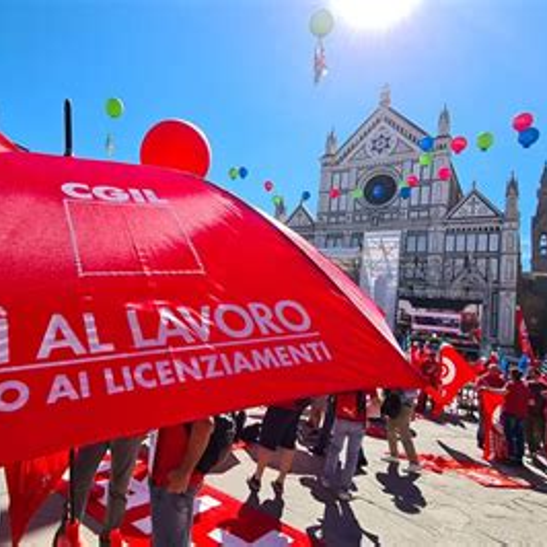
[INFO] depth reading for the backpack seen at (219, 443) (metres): 4.18
